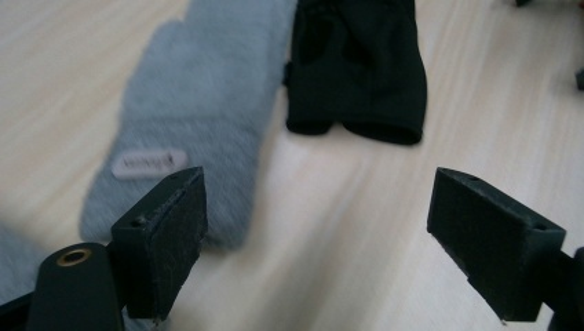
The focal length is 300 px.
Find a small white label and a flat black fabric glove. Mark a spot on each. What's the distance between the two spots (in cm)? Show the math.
Small white label: pixel (149, 163), depth ≈ 17.9 cm
Flat black fabric glove: pixel (354, 65), depth ≈ 19.8 cm
Difference across the image ≈ 14.3 cm
Depth difference = 19.8 − 17.9 = 1.9 cm
Straight-line distance = √(difference across the image² + depth difference²) = √(14.3² + 1.9²) = 14.4 cm
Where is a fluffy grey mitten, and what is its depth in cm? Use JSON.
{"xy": [200, 109], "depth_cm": 19.7}
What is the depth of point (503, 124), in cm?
19.7
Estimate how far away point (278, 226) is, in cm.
16.4
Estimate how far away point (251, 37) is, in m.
0.226
